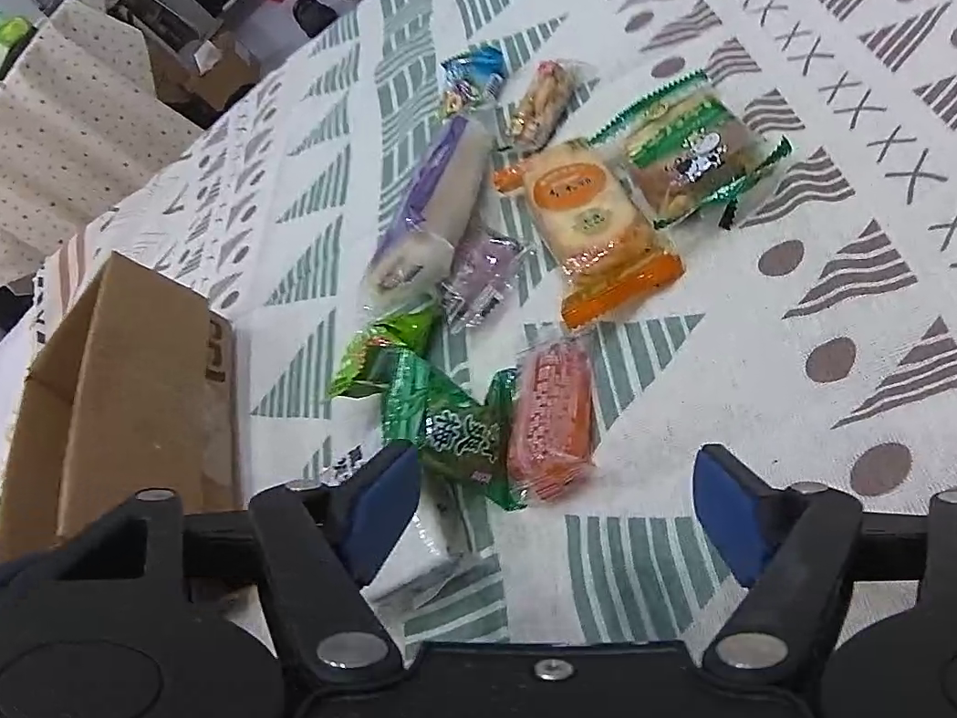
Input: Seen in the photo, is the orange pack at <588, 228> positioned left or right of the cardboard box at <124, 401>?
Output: right
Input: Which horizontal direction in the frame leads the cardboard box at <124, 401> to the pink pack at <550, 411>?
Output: right
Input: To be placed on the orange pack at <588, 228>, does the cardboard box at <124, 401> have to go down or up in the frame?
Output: up
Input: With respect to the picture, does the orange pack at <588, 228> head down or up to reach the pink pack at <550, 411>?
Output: down
